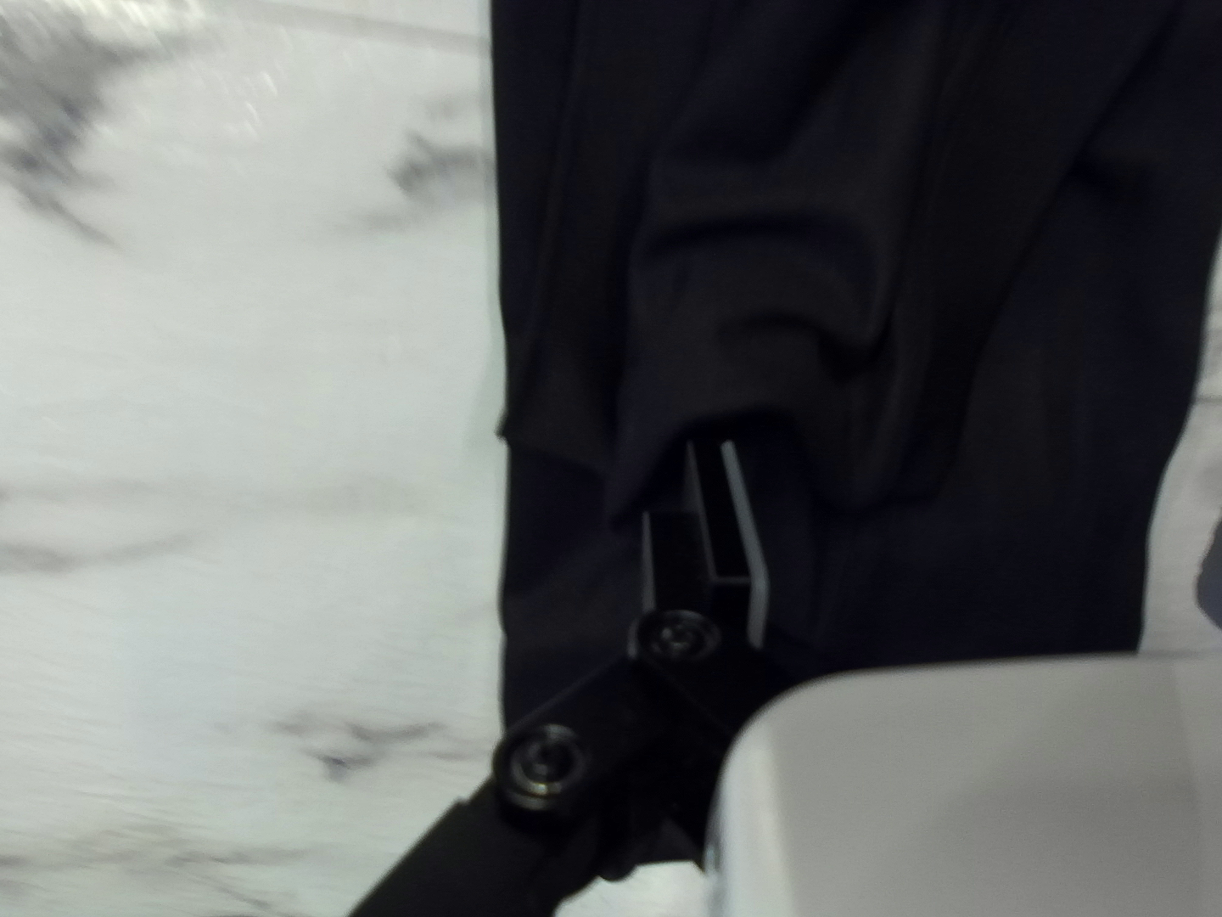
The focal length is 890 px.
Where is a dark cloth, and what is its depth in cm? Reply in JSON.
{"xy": [862, 205], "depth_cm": 18.9}
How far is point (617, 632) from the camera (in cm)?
24.5
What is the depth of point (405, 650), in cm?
26.4
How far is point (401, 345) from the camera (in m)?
0.229
